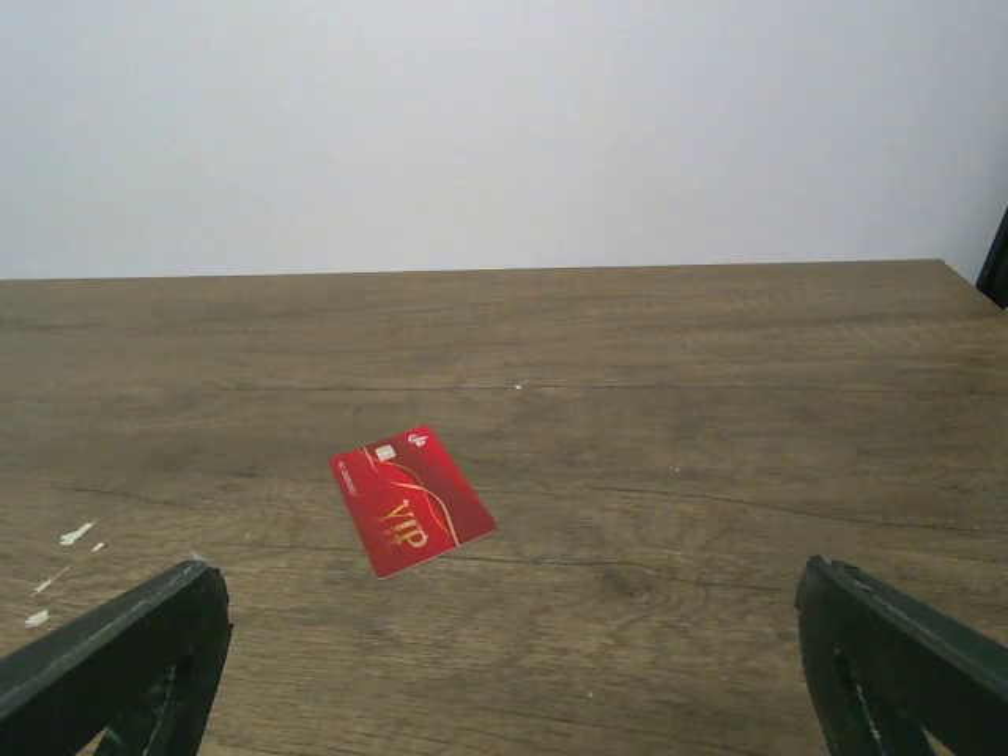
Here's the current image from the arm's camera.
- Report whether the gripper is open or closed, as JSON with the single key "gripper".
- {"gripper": "open"}
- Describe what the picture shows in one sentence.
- A red VIP card with gold lettering lies on a brown wood-grain surface in front of a pale wall, with two dark gripper fingers at the lower corners of the view.
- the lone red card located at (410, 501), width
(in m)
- 0.054 meters.
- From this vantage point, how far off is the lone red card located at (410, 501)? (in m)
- 0.280 meters.
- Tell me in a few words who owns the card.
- Can't tell from the photo.
